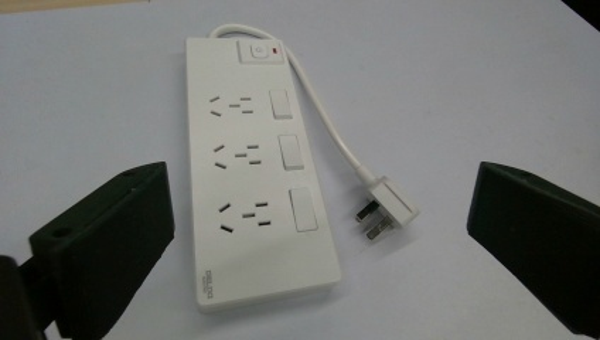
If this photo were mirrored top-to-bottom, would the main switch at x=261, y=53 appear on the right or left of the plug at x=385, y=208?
left
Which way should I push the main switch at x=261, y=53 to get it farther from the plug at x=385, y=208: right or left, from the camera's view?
left
